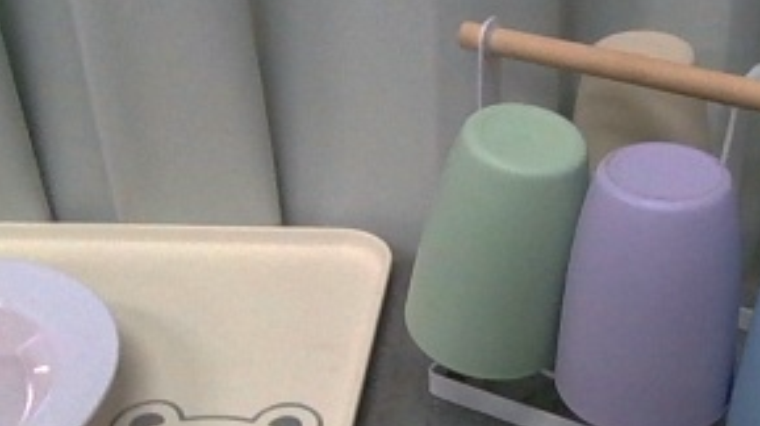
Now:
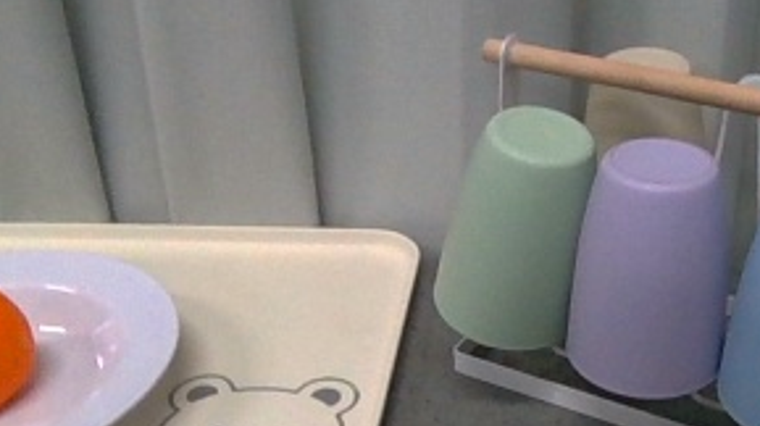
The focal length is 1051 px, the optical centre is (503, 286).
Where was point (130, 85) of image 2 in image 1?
[66, 71]
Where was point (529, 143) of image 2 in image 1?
[513, 149]
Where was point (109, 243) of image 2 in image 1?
[45, 245]
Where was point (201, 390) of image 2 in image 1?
[145, 419]
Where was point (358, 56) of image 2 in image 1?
[321, 39]
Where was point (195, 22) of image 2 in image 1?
[136, 2]
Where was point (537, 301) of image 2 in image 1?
[522, 325]
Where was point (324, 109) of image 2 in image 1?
[284, 97]
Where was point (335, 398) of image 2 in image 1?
out of view
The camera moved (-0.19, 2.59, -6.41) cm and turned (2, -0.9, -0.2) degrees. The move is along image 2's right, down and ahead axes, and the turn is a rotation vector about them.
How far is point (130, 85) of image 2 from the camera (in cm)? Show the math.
Same point in image 1: (66, 71)
Lens distortion: small
Without the rotation = (66, 71) rotated by (-2, 0.9, 0.2) degrees = (89, 109)
Disparity in x = 89 − 130 = -41 px
Pixels from centre = 89 − 503 = -414 px
Depth = (focal length × move right − pixels from centre × move ahead) ÷ disparity = (1051 × (-0.19) − (-414) × (-6.41)) ÷ (-41) = (-199.69 − 2653.74) ÷ (-41) = -2853.43 ÷ (-41) = 69.6 cm
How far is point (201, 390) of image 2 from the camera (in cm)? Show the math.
Same point in image 1: (145, 419)
Lens distortion: small
Without the rotation = (145, 419) rotated by (-2, 0.9, 0.2) degrees = (161, 454)
Disparity in y = 454 − 390 = 64 px
Pixels from centre = 454 − 286 = 168 px
Depth = (focal length × move down − pixels from centre × move ahead) ÷ disparity = (1051 × 2.59 − 168 × (-6.41)) ÷ 64 = (2722.09 − (-1076.88)) ÷ 64 = 3798.97 ÷ 64 = 59.4 cm
